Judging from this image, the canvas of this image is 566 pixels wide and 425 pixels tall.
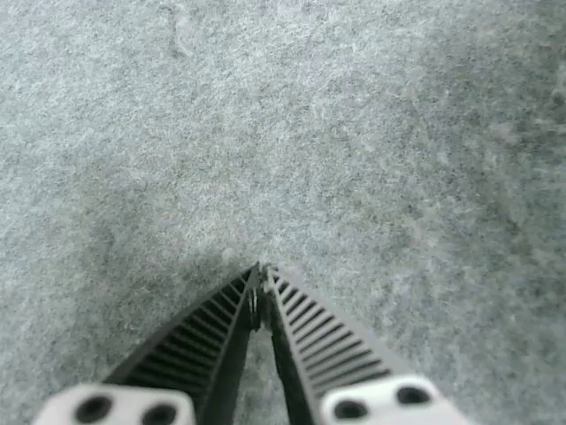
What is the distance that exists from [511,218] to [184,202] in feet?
0.44

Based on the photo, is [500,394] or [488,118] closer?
[500,394]

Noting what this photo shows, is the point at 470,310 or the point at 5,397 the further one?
the point at 5,397

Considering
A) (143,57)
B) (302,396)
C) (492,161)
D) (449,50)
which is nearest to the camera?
(302,396)

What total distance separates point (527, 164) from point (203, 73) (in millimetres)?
156

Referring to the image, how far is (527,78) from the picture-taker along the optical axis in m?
0.17

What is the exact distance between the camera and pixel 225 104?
198mm

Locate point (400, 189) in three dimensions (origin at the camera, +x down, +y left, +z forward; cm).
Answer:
(-0.9, -4.8, 16.1)

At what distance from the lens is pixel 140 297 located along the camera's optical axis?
16.9cm

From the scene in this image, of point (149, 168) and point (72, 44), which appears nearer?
point (149, 168)

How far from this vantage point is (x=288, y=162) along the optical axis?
178 mm

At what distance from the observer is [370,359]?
8.3cm

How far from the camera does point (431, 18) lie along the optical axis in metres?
0.19

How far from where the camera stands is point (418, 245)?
0.497ft

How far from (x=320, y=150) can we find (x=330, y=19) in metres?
0.08

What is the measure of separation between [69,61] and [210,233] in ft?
0.50

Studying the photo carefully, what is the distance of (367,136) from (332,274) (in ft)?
0.21

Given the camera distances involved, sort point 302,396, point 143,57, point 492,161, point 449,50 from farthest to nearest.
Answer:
1. point 143,57
2. point 449,50
3. point 492,161
4. point 302,396

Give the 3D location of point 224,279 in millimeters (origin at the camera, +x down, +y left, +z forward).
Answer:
(27, 24, 162)

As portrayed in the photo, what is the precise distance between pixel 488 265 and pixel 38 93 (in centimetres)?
24.9

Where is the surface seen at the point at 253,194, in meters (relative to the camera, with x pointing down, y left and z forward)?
(-0.008, 0.013, 0.176)

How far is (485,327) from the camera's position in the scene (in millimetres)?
136

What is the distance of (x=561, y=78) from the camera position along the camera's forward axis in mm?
164
